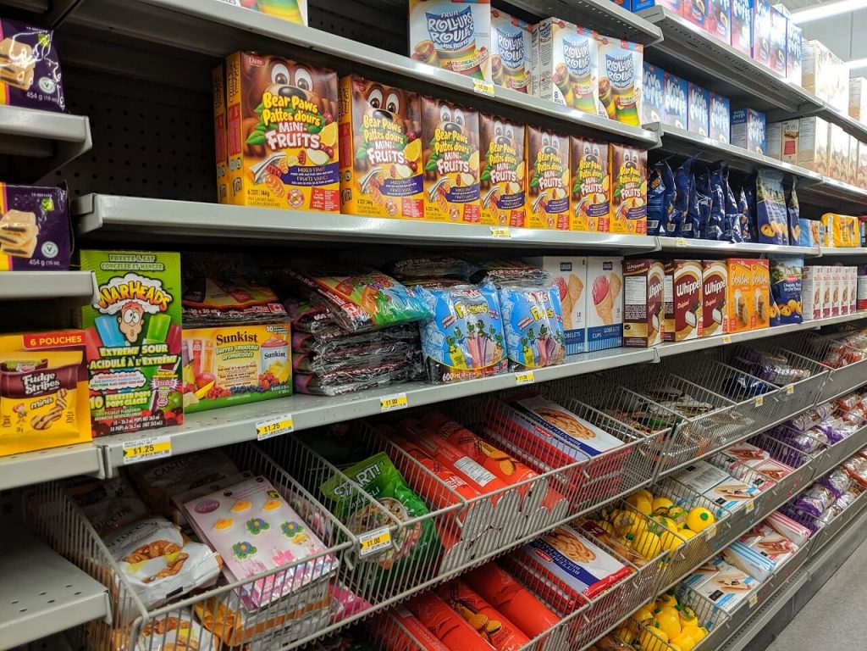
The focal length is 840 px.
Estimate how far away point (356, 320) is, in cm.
126.9
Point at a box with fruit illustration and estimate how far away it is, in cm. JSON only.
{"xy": [236, 365], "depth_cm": 119.4}
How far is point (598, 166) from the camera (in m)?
1.692
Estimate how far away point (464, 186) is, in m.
1.392
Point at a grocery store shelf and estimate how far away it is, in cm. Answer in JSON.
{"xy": [315, 225], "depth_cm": 114.6}
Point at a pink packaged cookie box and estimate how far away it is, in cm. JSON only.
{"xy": [258, 539], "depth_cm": 114.1}
